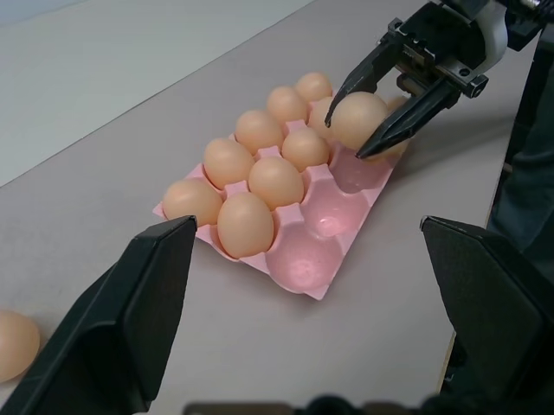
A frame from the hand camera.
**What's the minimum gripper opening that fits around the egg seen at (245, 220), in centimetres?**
I'd say 3.7 cm.

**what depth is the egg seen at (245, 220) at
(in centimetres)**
About 21.7 cm from the camera.

